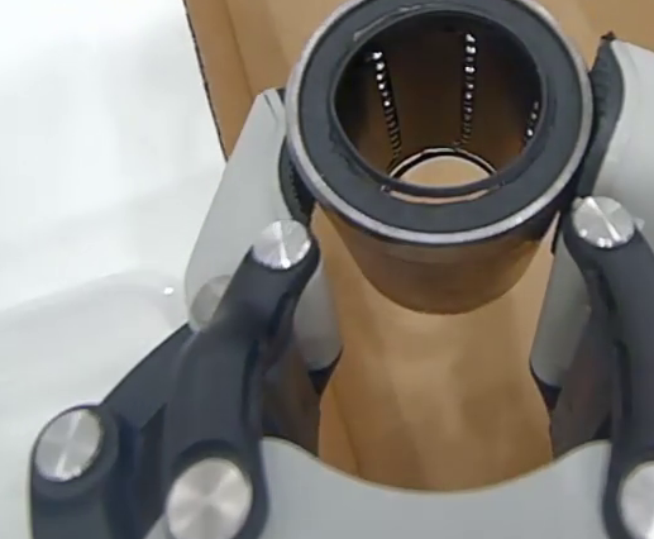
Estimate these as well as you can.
(1) Tell me how far into the scene the bearing at pixel (434, 227) sits, measured from the camera. I need it in cm. Answer in a sentence.
Solution: The bearing at pixel (434, 227) has a depth from the camera of 9.9 cm.
(2) camera to the surface at (404, 328) distance pls
I need it in cm. Answer in a sentence.
Solution: Relative to the camera, the surface at (404, 328) sits at a depth of 24.5 cm.
(3) distance from camera to the surface at (373, 22)? I need it in cm. Answer in a sentence.
Solution: From the lens, the surface at (373, 22) is about 10.9 cm away.
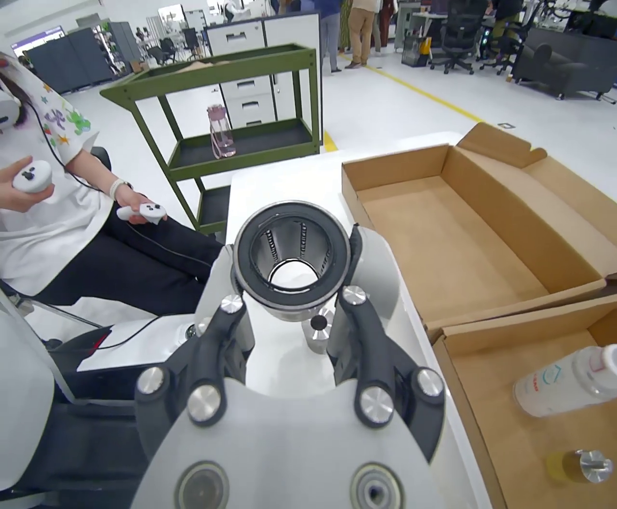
(4) Tell me how far into the scene the surface at (324, 152) sits, measured from the camera. I need it in cm. Answer in a sentence.
Solution: The surface at (324, 152) has a depth from the camera of 188.4 cm.
(5) camera to the surface at (66, 59) distance pls
I need it in cm. Answer in a sentence.
Solution: Relative to the camera, the surface at (66, 59) sits at a depth of 411.0 cm.
(6) distance from camera to the surface at (236, 178)? I need it in cm. Answer in a sentence.
Solution: From the lens, the surface at (236, 178) is about 58.1 cm away.
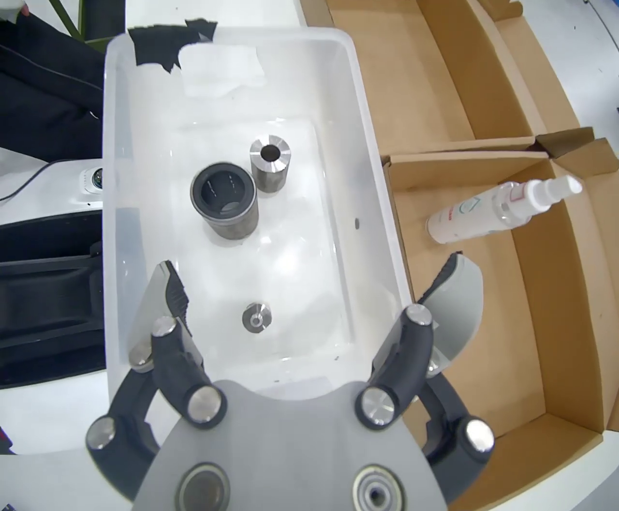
(7) Tell me how far into the scene the dark sleeve at pixel (224, 199) sits, measured from the camera. I need it in cm. Answer in a sentence.
Solution: The dark sleeve at pixel (224, 199) has a depth from the camera of 22.2 cm.
(8) camera to the small steel stud at pixel (257, 317) distance pls
I need it in cm. Answer in a sentence.
Solution: Relative to the camera, the small steel stud at pixel (257, 317) sits at a depth of 19.5 cm.
(9) distance from camera to the surface at (510, 134)? I need it in cm. Answer in a sentence.
Solution: From the lens, the surface at (510, 134) is about 26.5 cm away.
